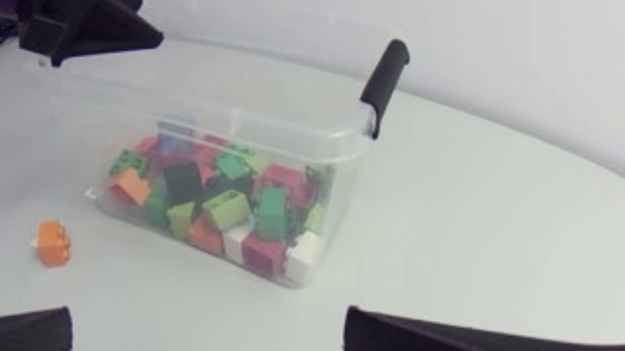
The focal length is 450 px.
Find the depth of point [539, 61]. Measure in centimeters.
54.0
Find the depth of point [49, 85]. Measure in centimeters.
28.7
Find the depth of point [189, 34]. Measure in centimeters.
43.0
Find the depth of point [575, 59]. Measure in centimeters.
51.3
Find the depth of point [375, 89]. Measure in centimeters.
27.0
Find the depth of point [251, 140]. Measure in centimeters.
24.8
